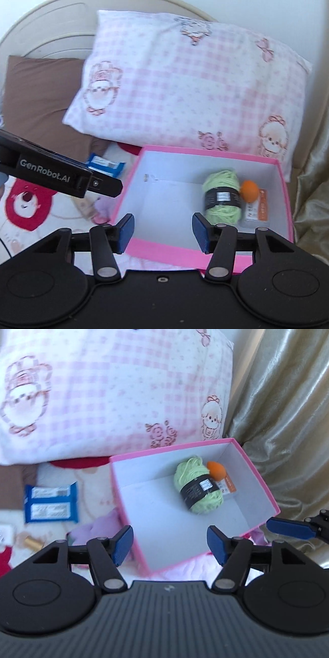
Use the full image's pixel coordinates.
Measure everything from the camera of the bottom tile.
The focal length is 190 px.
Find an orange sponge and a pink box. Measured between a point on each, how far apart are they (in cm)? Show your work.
Orange sponge: at (216, 469), depth ≈ 40.8 cm
Pink box: at (250, 463), depth ≈ 38.5 cm
Offset across the image ≈ 7.5 cm
Depth offset = 40.8 - 38.5 = 2.3 cm
Straight-line distance = √(offset across the image² + depth offset²) = √(7.5² + 2.3²) = 7.8 cm
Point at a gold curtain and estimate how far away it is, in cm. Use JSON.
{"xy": [305, 417], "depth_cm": 47.6}
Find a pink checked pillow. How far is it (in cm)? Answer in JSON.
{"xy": [105, 392], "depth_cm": 33.8}
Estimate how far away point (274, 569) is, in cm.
6.3
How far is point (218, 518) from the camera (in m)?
0.419
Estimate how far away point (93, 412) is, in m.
0.338
